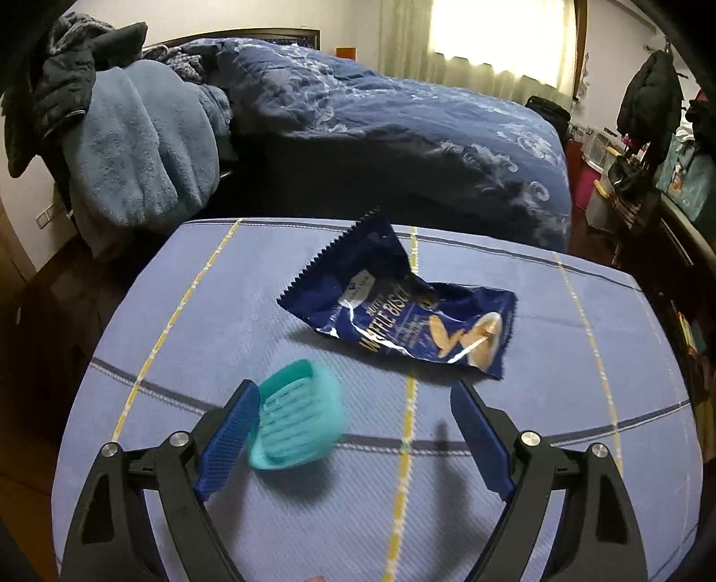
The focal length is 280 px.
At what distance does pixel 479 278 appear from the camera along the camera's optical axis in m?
0.197

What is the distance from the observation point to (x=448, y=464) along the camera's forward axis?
112mm

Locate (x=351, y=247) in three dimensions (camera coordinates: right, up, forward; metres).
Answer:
(-0.001, 0.034, 0.151)

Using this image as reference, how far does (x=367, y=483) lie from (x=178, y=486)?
0.278ft

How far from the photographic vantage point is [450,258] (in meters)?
0.211

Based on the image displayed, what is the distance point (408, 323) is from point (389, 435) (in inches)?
2.57

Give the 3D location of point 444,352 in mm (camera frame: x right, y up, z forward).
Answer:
(49, -24, 140)

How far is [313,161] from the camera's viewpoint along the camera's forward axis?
16.39 inches

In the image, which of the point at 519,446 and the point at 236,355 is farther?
the point at 236,355

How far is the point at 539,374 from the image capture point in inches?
5.66

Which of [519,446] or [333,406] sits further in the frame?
[333,406]

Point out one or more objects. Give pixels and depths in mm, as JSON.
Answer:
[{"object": "blue cloth-covered table", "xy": [560, 358], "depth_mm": 151}, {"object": "small teal plastic container", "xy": [298, 421], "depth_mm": 111}, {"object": "blue quilt", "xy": [403, 117], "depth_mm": 347}]

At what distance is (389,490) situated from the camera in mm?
104

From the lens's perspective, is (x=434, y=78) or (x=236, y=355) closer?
(x=236, y=355)

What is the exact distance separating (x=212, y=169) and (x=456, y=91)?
1378 millimetres

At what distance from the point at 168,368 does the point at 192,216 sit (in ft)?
1.223

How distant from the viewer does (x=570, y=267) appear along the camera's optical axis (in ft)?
0.721

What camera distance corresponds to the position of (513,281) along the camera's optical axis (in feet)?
0.651
